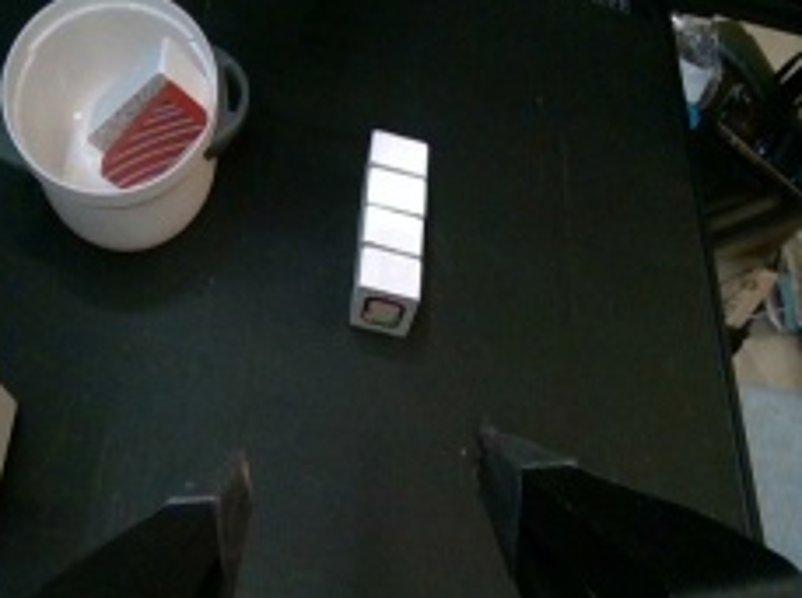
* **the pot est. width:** 11.1 centimeters
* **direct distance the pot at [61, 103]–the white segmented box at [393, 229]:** 20.6 centimeters
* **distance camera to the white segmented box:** 32.4 centimeters
